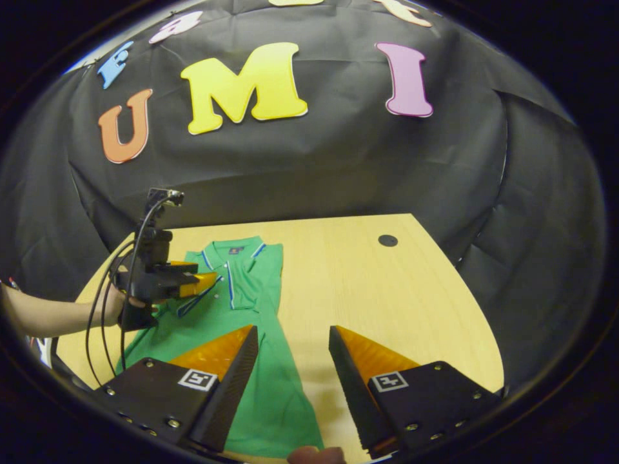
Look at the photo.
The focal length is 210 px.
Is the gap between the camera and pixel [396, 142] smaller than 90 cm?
yes
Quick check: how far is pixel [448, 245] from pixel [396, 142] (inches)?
distance from pixel [448, 245] to pixel [396, 142] is roughly 21.6 in
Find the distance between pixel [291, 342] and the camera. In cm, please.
From the viewpoint of this photo, pixel [291, 342] is 30.4 cm away.
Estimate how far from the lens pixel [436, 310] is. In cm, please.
Pixel [436, 310] sits 33.3 cm from the camera.
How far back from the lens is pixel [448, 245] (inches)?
The estimated depth of pixel [448, 245] from the camera is 29.4 in.
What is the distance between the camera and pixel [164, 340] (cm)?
The depth of pixel [164, 340] is 27.3 cm.
